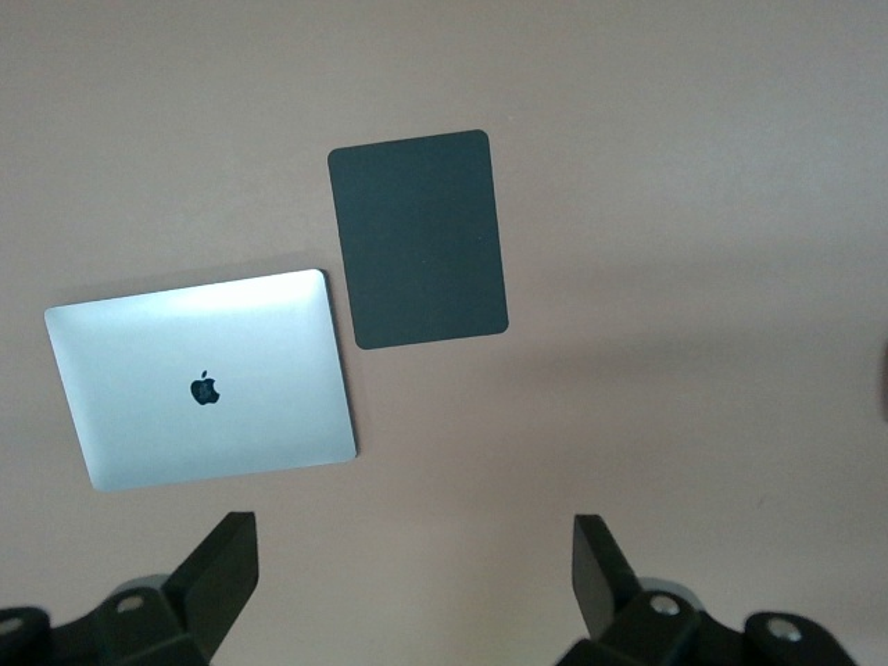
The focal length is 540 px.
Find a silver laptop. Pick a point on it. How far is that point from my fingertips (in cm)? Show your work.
Where the fingertips would meet: pixel (414, 542), depth ≈ 16.4 cm
Silver laptop: pixel (214, 380), depth ≈ 57.9 cm
Ahead = object depth − fingertip depth = 57.9 − 16.4 = 41.5 cm
Right of the fingertips ≈ -24.2 cm
Down from the fingertips ≈ -1.7 cm
Straight-line distance = √(ahead² + right² + down²) = √(41.5² + (-24.2)² + (-1.7)²) = 48.1 cm
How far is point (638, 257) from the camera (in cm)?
56.0
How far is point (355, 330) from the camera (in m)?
0.57
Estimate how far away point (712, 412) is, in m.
0.59
